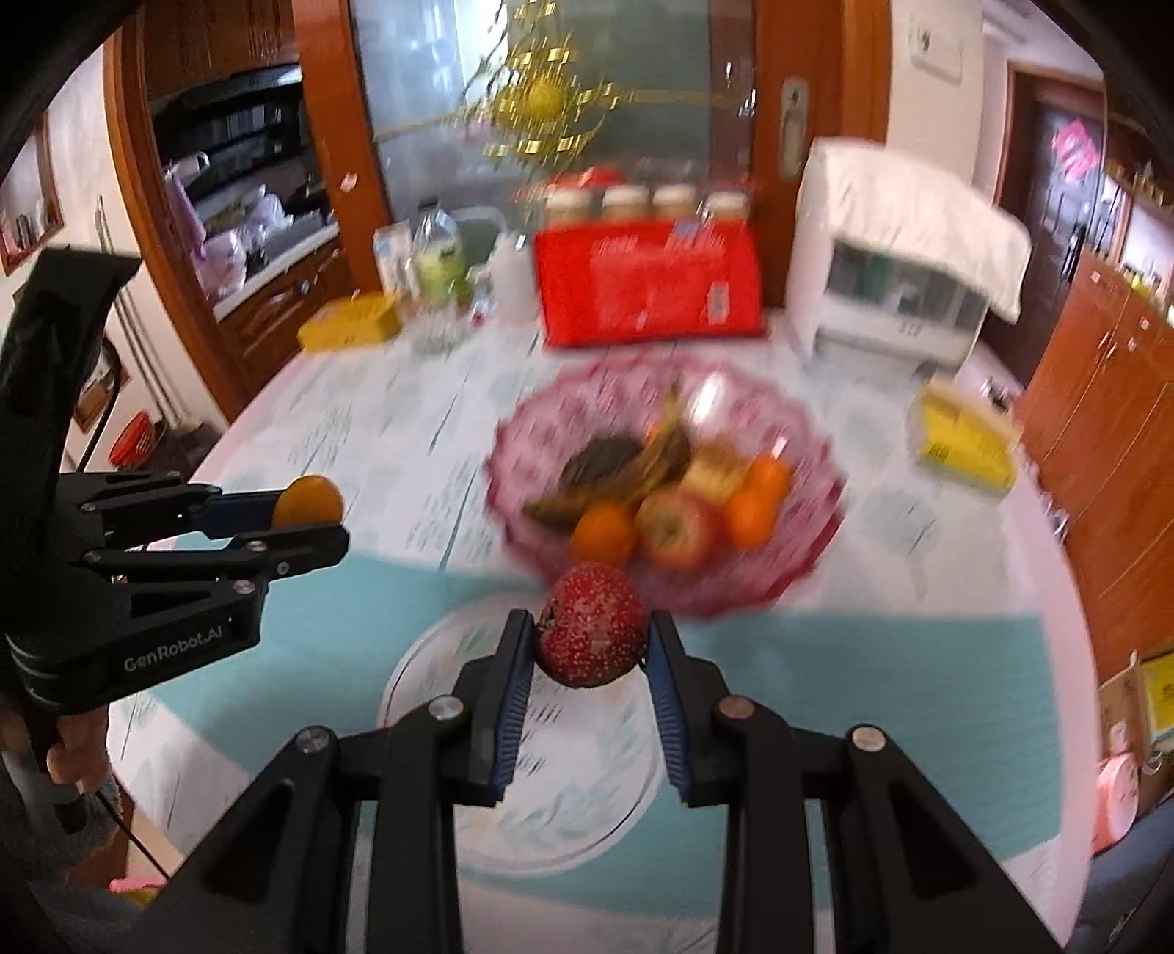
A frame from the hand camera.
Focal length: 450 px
I need the width of the red speckled fruit.
2.8 cm
How far is the white plate from where the picture was taken?
(a) 45.1 cm
(b) 24.6 cm
b
the depth at the red speckled fruit?
(a) 10.4 cm
(b) 4.2 cm
(c) 6.6 cm
(d) 2.7 cm
a
